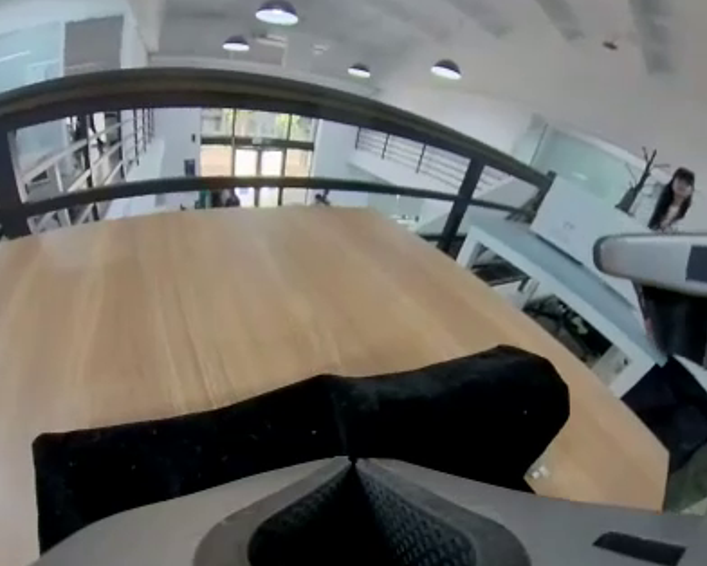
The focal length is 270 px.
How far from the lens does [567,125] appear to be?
3.93m

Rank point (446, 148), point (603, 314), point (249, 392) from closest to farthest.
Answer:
1. point (249, 392)
2. point (603, 314)
3. point (446, 148)

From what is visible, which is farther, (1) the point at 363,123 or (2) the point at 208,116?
(2) the point at 208,116

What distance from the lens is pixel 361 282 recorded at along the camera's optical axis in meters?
0.39

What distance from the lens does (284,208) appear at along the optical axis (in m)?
0.58

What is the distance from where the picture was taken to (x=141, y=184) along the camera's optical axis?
49.3 cm

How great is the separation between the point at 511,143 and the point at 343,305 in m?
5.93

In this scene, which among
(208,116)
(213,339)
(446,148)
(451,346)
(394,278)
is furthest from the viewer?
(208,116)

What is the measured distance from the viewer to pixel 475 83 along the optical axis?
15.492 ft

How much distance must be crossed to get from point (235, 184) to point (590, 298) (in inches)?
41.28

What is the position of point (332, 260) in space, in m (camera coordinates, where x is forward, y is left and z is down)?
(0.423, 0.032, -0.035)

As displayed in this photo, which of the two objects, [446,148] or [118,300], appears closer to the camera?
[118,300]

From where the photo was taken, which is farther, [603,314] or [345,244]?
[603,314]

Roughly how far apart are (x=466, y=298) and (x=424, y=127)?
0.60m

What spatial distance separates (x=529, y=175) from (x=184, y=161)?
651.9cm

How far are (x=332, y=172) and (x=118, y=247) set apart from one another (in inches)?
290.78

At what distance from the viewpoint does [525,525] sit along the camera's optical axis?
4.6 cm

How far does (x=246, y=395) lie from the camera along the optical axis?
0.20 metres

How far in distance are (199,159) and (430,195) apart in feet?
20.86

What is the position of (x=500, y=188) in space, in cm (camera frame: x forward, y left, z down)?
(428.2, -245.2, -164.8)

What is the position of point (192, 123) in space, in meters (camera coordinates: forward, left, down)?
(5.036, 3.368, -3.508)

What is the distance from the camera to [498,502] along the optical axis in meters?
0.06

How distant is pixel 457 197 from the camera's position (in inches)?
43.00
